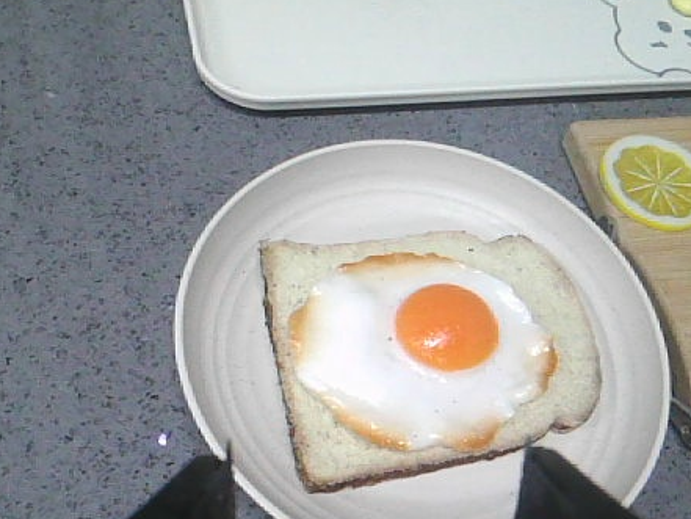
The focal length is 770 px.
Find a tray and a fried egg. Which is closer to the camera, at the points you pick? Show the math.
Tray: pixel (296, 43), depth ≈ 41.3 cm
Fried egg: pixel (419, 347), depth ≈ 29.8 cm
Comparison: 29.8 < 41.3
Answer: fried egg
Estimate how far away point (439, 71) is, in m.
0.419
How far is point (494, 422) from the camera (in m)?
0.293
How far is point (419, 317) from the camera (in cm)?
30.4
